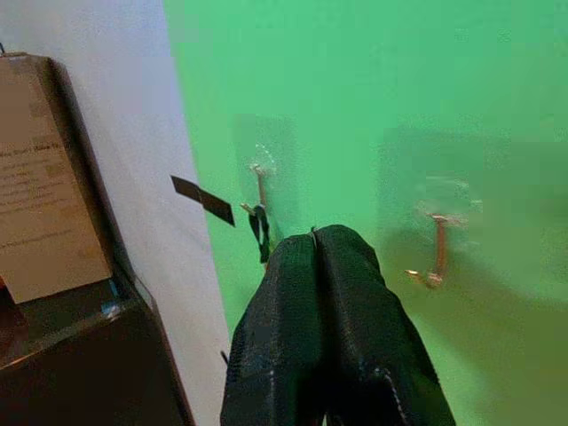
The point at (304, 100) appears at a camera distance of 15.6cm.
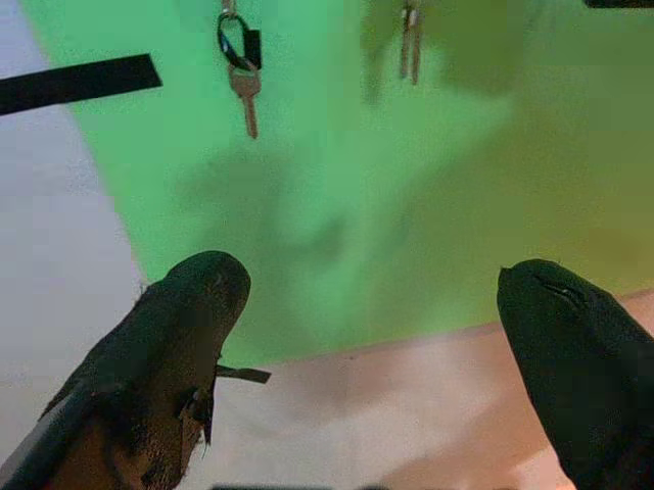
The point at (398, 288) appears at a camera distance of 35.1cm.
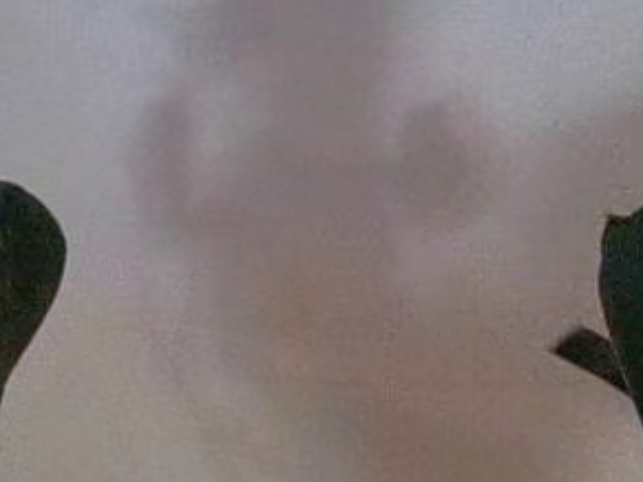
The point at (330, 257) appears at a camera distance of 30.8cm.
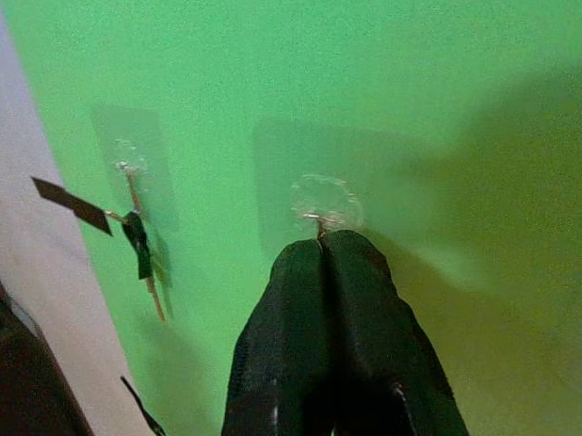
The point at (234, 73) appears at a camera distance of 10.8cm.
